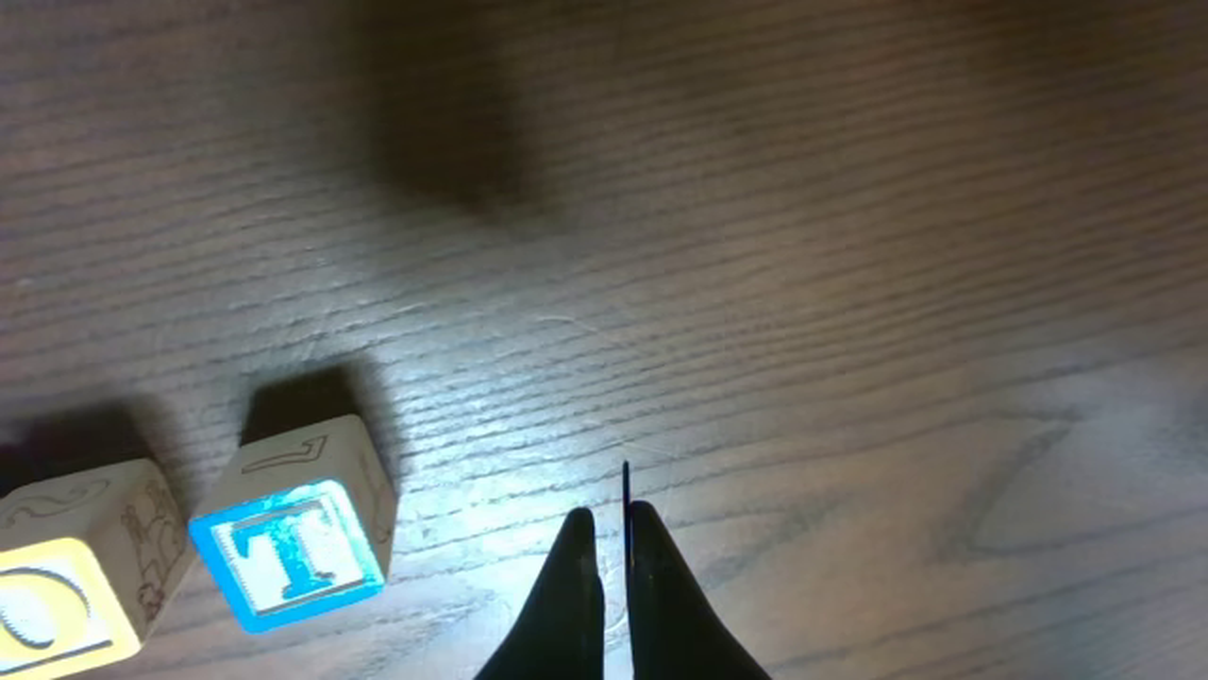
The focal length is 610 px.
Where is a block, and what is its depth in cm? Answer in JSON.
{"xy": [291, 526], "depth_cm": 12.1}
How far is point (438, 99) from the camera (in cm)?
13.2
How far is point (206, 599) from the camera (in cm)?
15.4
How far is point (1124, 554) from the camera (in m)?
0.23
